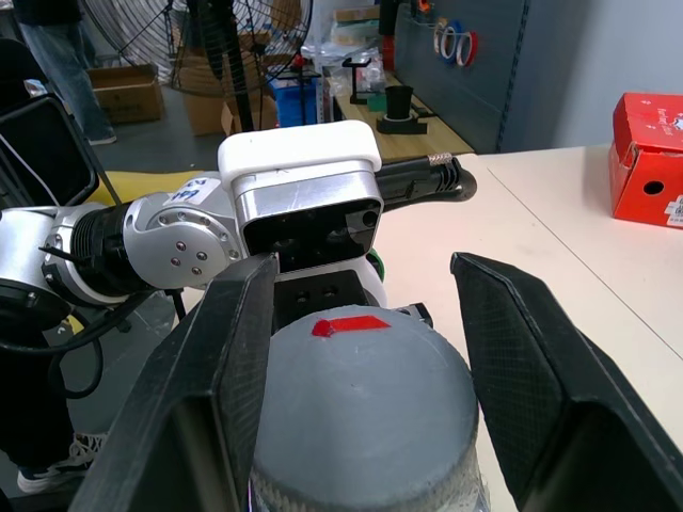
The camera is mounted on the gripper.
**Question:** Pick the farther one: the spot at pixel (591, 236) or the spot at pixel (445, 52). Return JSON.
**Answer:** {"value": "spot at pixel (445, 52)"}

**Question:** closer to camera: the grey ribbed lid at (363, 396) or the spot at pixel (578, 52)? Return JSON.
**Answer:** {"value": "grey ribbed lid at (363, 396)"}

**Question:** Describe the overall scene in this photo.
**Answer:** Two black gripper fingers surround a round grey-topped object in a workshop-like room, with a silver and white robotic arm just behind it. A pale tabletop extends to the right, and a large fan, cardboard boxes and a cluttered wooden bench fill the background. Parts of people are visible at the left.

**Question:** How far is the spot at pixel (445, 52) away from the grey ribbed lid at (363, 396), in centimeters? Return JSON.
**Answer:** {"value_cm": 130}

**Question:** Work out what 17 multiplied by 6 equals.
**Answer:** 17 multiplied by 6 equals 102.

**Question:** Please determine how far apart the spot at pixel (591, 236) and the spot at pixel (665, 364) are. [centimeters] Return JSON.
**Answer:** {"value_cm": 18}

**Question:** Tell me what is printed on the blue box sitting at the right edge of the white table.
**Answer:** That box is red, with white printing.

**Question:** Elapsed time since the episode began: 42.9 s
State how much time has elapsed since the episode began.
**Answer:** 42.9 s

